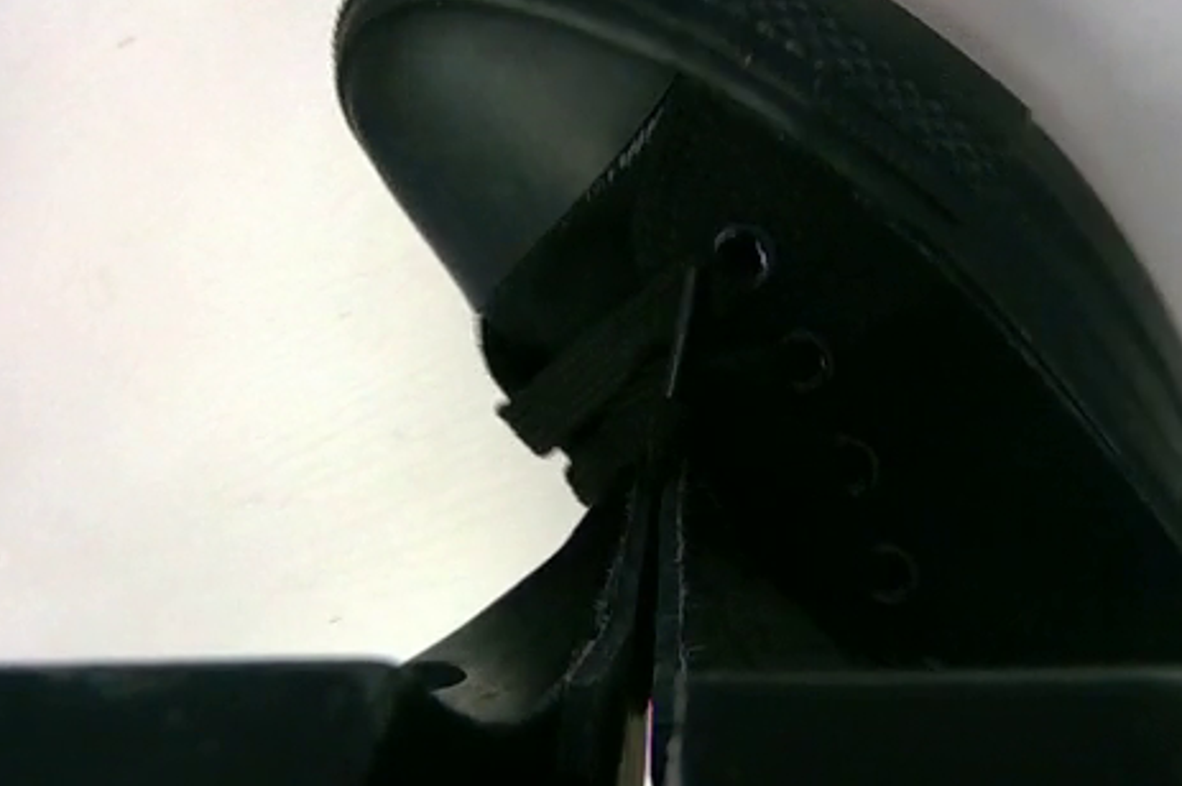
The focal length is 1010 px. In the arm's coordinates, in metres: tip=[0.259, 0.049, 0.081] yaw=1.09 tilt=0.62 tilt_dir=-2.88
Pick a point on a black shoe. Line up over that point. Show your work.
Black shoe: at (703, 177)
Where the gripper would land: (796, 342)
Offset right in the image ≈ 0.002 m
Offset up in the image ≈ 0.043 m
Image right, in the arm's axes = (cos(yaw), sin(yaw)) = (cos(1.09), sin(1.09)) = (0.462, 0.887)
Image up, in the arm's axes = (-sin(yaw), cos(yaw)) = (-0.887, 0.462)
Move = offset right * image right + offset up * image up = 0.002 * (0.462, 0.887) + 0.043 * (-0.887, 0.462) = (-0.037, 0.022) m
New position = tip + move = (0.259, 0.049) + (-0.037, 0.022) = (0.222, 0.071) m
Length of the move = sqrt((-0.037)^2 + 0.022^2) = 0.043 m
Lined up before the move (within 0.02 m)? 0.043 >= 0.02, so no
